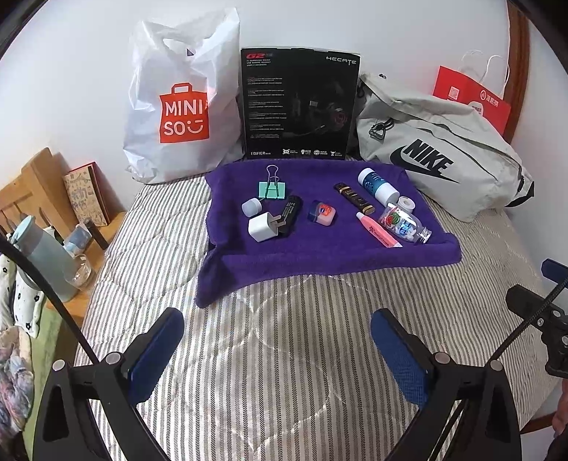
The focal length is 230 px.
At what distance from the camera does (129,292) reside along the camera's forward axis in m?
0.242

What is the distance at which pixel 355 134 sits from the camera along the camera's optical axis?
1.489 feet

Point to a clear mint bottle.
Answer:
(404, 225)

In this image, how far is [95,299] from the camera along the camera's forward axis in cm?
22.7

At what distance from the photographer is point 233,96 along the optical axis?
0.333 meters

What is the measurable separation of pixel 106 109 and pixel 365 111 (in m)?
0.626

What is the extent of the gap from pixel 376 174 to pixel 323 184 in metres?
0.096

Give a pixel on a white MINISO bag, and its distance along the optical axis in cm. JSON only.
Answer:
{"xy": [178, 111], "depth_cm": 29.5}

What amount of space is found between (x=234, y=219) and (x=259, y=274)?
4.14 inches

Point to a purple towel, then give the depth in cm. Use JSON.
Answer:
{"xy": [318, 254], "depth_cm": 24.6}

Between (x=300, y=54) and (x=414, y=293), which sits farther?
(x=300, y=54)

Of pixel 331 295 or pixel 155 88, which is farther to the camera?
pixel 155 88

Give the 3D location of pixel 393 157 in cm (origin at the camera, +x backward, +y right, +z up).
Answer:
(-39.0, 21.3, 14.5)

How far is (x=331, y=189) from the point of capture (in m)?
0.379

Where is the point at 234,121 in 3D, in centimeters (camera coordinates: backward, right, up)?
(-37.7, -8.9, 20.3)

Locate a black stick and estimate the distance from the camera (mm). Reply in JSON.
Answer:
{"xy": [289, 214], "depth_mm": 318}

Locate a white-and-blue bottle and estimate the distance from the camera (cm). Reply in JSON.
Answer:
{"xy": [376, 184], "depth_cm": 34.9}

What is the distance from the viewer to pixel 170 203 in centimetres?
36.2

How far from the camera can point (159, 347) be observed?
75mm

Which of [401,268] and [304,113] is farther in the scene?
[304,113]

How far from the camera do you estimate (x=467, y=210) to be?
0.328 m

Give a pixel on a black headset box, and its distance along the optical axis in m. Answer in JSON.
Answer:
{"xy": [299, 108], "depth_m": 0.377}

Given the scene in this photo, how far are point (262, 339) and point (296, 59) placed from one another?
42.1 cm
